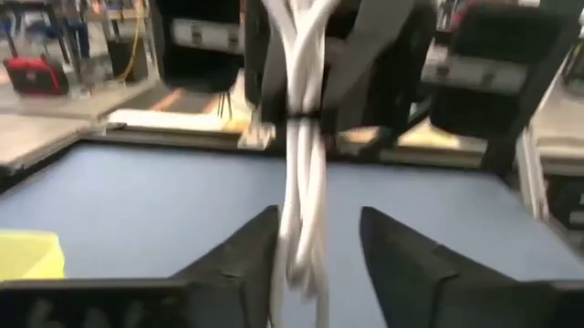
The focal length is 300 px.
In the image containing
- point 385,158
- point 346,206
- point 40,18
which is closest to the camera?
point 346,206

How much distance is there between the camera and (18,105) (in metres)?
2.937

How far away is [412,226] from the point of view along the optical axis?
14.73 inches

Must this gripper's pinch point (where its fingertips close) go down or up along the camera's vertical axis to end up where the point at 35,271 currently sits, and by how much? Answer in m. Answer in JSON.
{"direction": "down", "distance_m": 0.055}

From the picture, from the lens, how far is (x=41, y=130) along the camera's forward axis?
2474 millimetres

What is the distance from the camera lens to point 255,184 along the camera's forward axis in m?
0.442

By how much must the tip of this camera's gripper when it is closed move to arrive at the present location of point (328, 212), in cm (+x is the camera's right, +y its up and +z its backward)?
(3.5, -4.2, -28.1)

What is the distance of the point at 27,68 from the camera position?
3.030m

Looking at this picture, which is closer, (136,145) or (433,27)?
(433,27)

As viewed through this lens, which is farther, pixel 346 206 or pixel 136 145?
pixel 136 145

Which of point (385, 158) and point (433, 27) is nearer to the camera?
point (433, 27)

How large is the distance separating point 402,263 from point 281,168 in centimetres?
41.6

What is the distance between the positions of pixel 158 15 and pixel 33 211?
0.360m

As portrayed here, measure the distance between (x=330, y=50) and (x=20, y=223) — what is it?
16.81 inches

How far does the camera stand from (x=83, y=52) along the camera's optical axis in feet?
11.639

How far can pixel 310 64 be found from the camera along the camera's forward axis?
0.273ft

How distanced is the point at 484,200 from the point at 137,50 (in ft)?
13.347

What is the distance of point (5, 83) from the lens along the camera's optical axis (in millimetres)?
3391

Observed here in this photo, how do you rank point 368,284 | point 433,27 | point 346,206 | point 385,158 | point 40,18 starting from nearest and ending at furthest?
point 433,27, point 368,284, point 346,206, point 385,158, point 40,18

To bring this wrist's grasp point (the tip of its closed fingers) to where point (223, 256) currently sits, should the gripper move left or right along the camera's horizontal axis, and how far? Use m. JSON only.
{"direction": "left", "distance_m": 0.026}

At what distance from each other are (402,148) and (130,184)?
45.0cm

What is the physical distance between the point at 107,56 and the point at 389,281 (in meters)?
4.443

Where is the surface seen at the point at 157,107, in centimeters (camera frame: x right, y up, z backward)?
(-141.3, 60.7, -302.9)

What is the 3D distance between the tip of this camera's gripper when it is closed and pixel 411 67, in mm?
78

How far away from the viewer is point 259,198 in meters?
0.412

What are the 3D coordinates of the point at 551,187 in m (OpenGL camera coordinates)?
(0.435, -0.035, -0.495)

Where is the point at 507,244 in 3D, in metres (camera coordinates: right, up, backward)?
(0.257, -0.094, -0.353)
